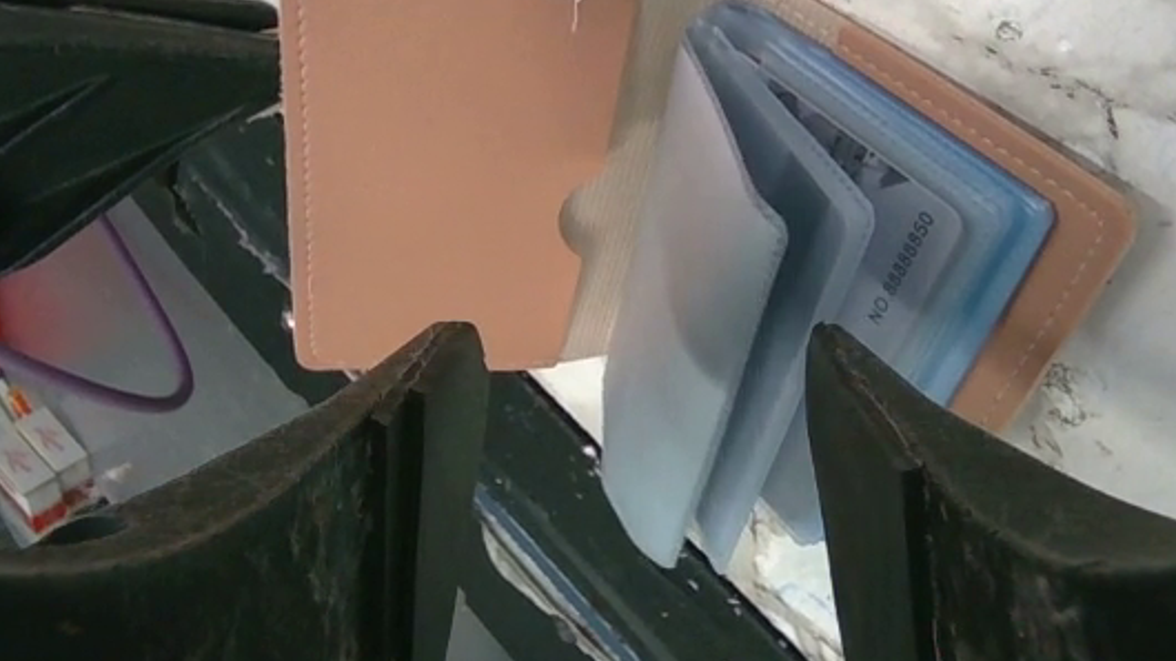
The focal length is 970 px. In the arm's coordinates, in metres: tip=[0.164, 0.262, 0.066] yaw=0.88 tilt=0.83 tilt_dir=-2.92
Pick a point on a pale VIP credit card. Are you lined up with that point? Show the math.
Pale VIP credit card: pixel (915, 218)
Going straight down, the gripper lands at: (691, 312)
Error right in the image ≈ 0.028 m
Error up in the image ≈ 0.018 m
Image right, in the arm's axes = (cos(yaw), sin(yaw)) = (cos(0.88), sin(0.88)) = (0.637, 0.771)
Image up, in the arm's axes = (-sin(yaw), cos(yaw)) = (-0.771, 0.637)
Move = error right · image right + error up · image up = 0.028 · (0.637, 0.771) + 0.018 · (-0.771, 0.637) = (0.004, 0.033) m
Goal = tip + move = (0.164, 0.262) + (0.004, 0.033) = (0.168, 0.295) m
Distance to move = √(0.004² + 0.033²) = 0.033 m
Lined up (within 0.02 m)? 0.033 ≥ 0.02, so no
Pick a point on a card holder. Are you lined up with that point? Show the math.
Card holder: pixel (713, 234)
Going straight down, the gripper lands at: (691, 312)
Error right in the image ≈ 0.004 m
Error up in the image ≈ 0.015 m
Image right, in the arm's axes = (cos(yaw), sin(yaw)) = (cos(0.88), sin(0.88)) = (0.637, 0.771)
Image up, in the arm's axes = (-sin(yaw), cos(yaw)) = (-0.771, 0.637)
Move = error right · image right + error up · image up = 0.004 · (0.637, 0.771) + 0.015 · (-0.771, 0.637) = (-0.009, 0.013) m
Goal = tip + move = (0.164, 0.262) + (-0.009, 0.013) = (0.155, 0.275) m
Distance to move = √((-0.009)² + 0.013²) = 0.016 m
Lined up (within 0.02 m)? 0.016 < 0.02, so yes
